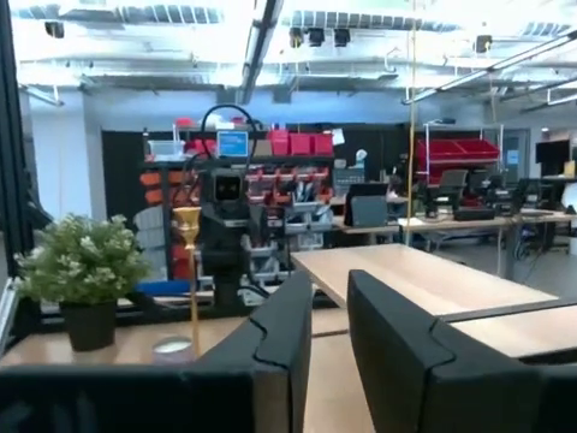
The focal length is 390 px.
depth from camera for pixel x=388, y=71
[m] Tell me briefly. Approximately 4.65 m.
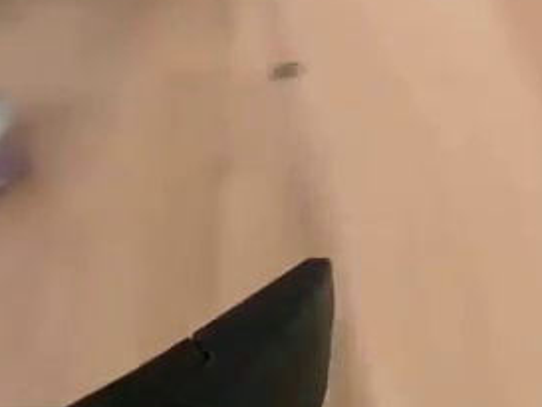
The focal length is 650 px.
depth from camera for pixel x=409, y=108
[m] Tell me briefly. Approximately 0.23 m.
